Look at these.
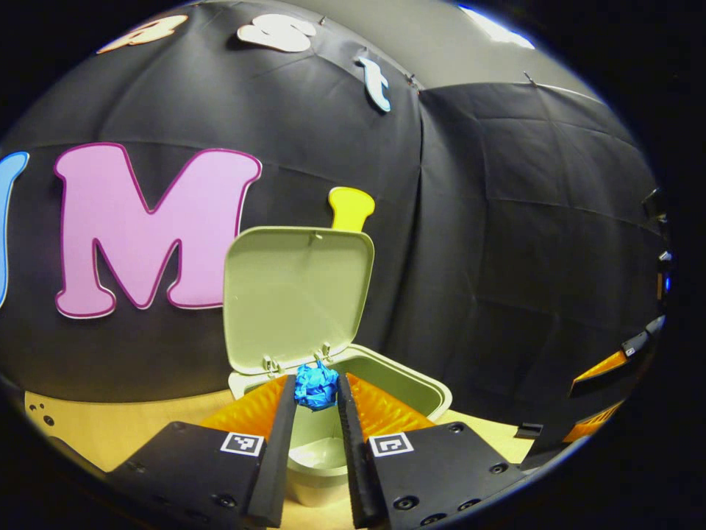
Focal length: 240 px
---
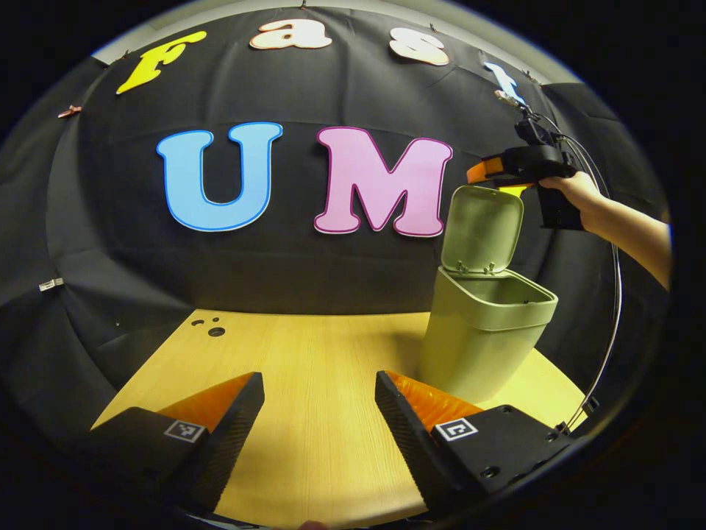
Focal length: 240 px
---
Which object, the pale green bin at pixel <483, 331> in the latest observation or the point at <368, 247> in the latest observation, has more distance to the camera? The point at <368, 247> in the latest observation
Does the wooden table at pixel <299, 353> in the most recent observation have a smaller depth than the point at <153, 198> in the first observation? No
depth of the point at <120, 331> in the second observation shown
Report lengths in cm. Around 43.8 cm
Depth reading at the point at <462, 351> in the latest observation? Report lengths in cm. Around 32.3 cm
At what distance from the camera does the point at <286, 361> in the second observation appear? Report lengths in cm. Around 49.0 cm
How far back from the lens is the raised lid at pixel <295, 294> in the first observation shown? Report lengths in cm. Around 24.8 cm
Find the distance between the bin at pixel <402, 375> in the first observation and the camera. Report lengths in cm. Around 25.4 cm
